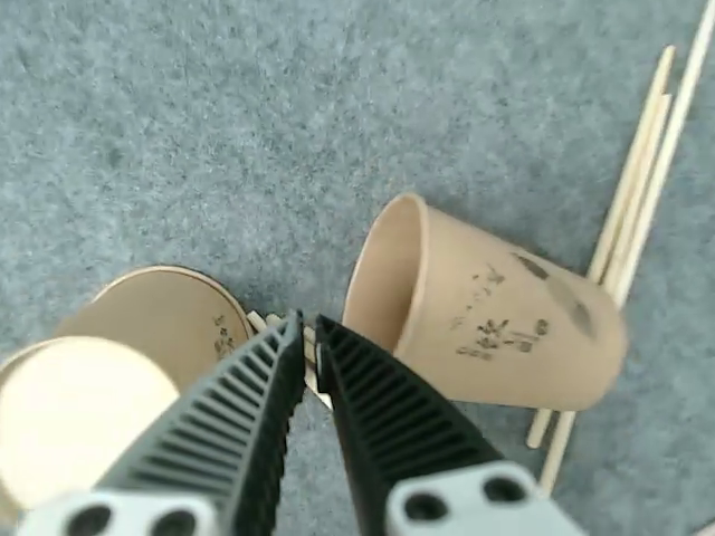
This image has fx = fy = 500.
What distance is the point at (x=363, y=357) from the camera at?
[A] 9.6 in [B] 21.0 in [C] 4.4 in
[C]
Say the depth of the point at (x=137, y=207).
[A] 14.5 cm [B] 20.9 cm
[B]
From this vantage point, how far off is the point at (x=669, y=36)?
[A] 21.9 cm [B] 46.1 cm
[A]
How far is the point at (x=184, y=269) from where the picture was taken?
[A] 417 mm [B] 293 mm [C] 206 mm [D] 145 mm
[C]
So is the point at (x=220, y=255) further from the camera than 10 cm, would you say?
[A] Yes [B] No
[A]
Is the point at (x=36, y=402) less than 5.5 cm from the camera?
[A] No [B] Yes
[A]
